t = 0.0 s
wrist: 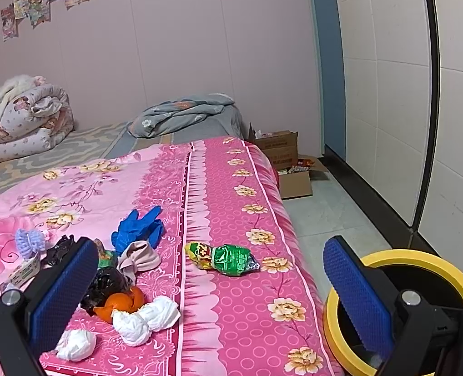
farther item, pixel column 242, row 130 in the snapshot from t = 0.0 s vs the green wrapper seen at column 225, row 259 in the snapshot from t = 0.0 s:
pixel column 242, row 130 in the snapshot from t = 0.0 s
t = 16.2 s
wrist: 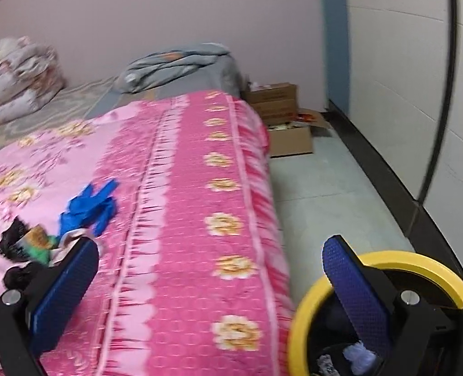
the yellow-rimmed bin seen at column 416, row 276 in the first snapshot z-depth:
41.7 cm
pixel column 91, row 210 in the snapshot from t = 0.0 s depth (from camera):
62.5 cm
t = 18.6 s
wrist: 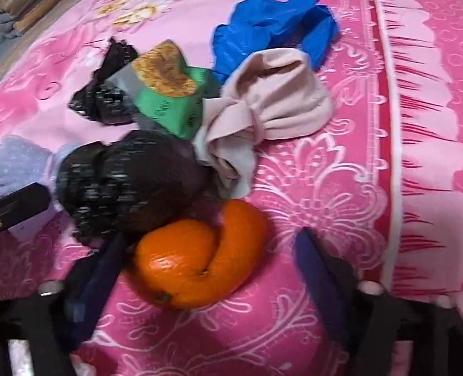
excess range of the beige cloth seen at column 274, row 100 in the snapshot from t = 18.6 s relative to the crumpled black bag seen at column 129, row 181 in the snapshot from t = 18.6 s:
3.9 cm
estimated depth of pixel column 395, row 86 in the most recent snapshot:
14.8 cm
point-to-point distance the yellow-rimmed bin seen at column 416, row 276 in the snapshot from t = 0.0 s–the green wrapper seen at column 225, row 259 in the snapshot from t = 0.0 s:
36.0 cm
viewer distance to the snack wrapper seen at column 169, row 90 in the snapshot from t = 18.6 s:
15.0 cm
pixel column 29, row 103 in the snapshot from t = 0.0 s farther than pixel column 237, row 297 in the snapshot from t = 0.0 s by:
88.0 cm
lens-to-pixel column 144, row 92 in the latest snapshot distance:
14.3 cm
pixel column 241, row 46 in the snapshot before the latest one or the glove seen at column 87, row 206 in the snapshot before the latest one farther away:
pixel column 241, row 46 in the snapshot before the latest one
